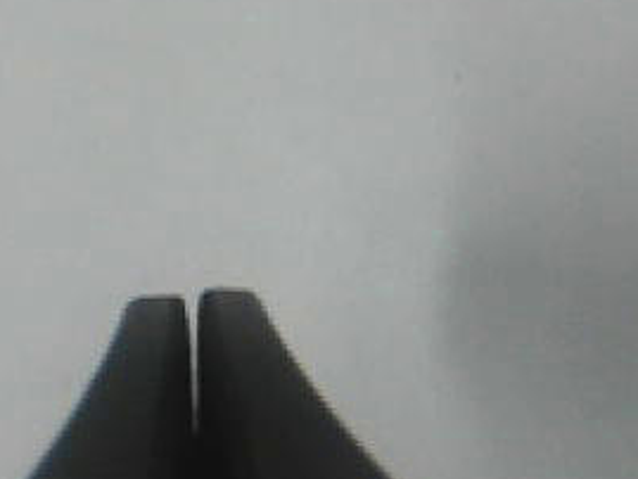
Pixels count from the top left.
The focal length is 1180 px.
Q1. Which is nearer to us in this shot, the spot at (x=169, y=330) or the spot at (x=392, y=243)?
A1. the spot at (x=169, y=330)

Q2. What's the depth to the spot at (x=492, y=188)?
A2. 18.2cm

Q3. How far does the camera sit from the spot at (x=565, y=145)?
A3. 17.9cm

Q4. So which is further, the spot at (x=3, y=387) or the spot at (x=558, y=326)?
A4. the spot at (x=3, y=387)

